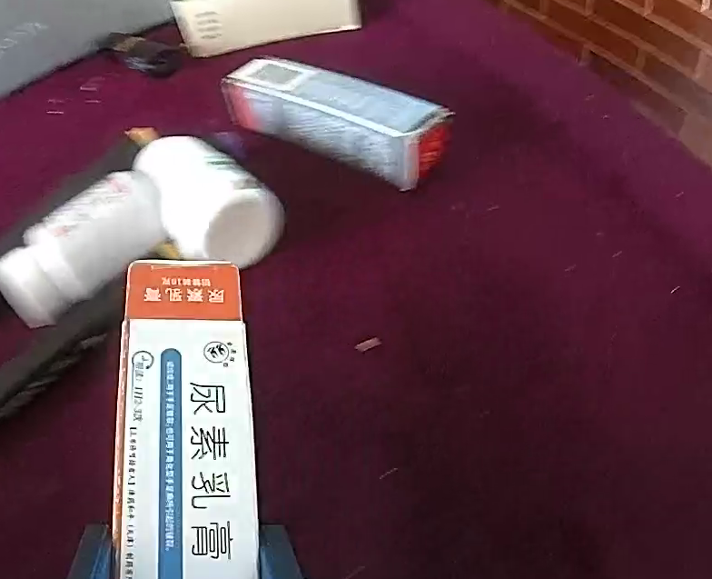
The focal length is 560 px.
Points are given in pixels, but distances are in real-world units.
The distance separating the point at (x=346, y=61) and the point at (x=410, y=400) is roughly eight inches.
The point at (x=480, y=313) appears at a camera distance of seven inches.
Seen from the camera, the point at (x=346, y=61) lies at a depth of twelve inches.
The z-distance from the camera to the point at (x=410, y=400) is seven inches.
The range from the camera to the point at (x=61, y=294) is seven inches.
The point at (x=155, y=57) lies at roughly twelve inches from the camera.
